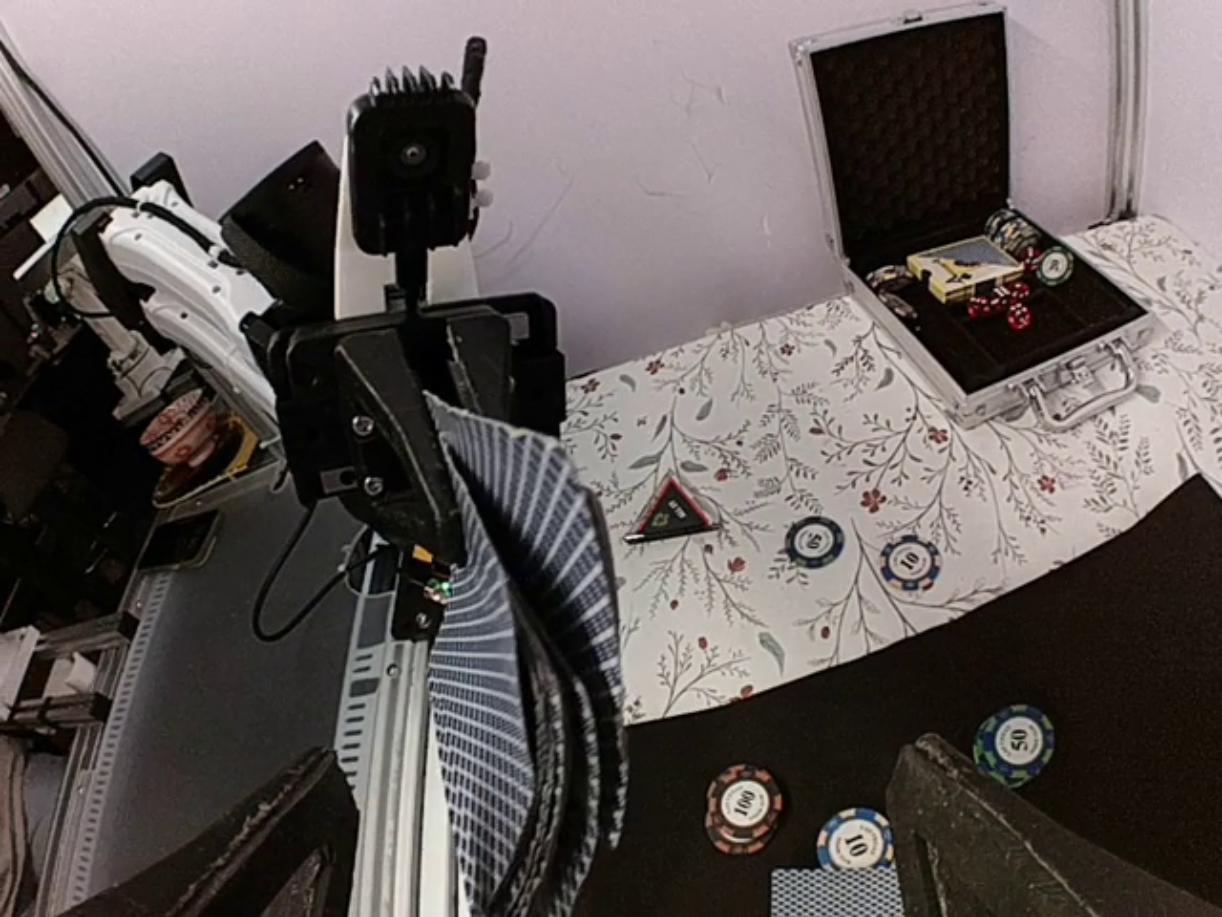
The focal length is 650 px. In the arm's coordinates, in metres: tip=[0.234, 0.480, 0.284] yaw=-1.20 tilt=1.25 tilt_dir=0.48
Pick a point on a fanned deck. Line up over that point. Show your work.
Fanned deck: at (526, 650)
Spot straight below the gripper: (623, 788)
Offset right in the image ≈ -0.004 m
Offset up in the image ≈ 0.010 m
Image right, in the arm's axes = (cos(yaw), sin(yaw)) = (cos(-1.20), sin(-1.20)) = (0.362, -0.932)
Image up, in the arm's axes = (-sin(yaw), cos(yaw)) = (0.932, 0.362)
Move = offset right × image right + offset up × image up = -0.004 × (0.362, -0.932) + 0.010 × (0.932, 0.362) = (0.008, 0.007) m
Target = tip + move = (0.234, 0.480) + (0.008, 0.007) = (0.242, 0.487) m
Length of the move = √(0.008² + 0.007²) = 0.011 m
Lined up to begin with (within 0.02 m)? 0.011 < 0.02, so yes
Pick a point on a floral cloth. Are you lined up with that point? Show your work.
Floral cloth: at (764, 411)
Spot straight below the gripper: (623, 788)
Offset right in the image ≈ 0.040 m
Offset up in the image ≈ 0.358 m
Image right, in the arm's axes = (cos(yaw), sin(yaw)) = (cos(-1.20), sin(-1.20)) = (0.362, -0.932)
Image up, in the arm's axes = (-sin(yaw), cos(yaw)) = (0.932, 0.362)
Move = offset right × image right + offset up × image up = 0.040 × (0.362, -0.932) + 0.358 × (0.932, 0.362) = (0.348, 0.092) m
Target = tip + move = (0.234, 0.480) + (0.348, 0.092) = (0.582, 0.572) m
Length of the move = √(0.348² + 0.092²) = 0.360 m
Lined up (within 0.02 m)? 0.360 ≥ 0.02, so no
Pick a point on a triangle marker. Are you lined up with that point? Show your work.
Triangle marker: at (669, 512)
Spot straight below the gripper: (623, 788)
Offset right in the image ≈ -0.045 m (as if seen from straight overhead; perspective puts the point's pixel right of the landing spot)
Offset up in the image ≈ 0.276 m
Image right, in the arm's axes = (cos(yaw), sin(yaw)) = (cos(-1.20), sin(-1.20)) = (0.362, -0.932)
Image up, in the arm's axes = (-sin(yaw), cos(yaw)) = (0.932, 0.362)
Move = offset right × image right + offset up × image up = -0.045 × (0.362, -0.932) + 0.276 × (0.932, 0.362) = (0.241, 0.142) m
Target = tip + move = (0.234, 0.480) + (0.241, 0.142) = (0.475, 0.622) m
Length of the move = √(0.241² + 0.142²) = 0.280 m
Lined up (within 0.02 m)? 0.280 ≥ 0.02, so no
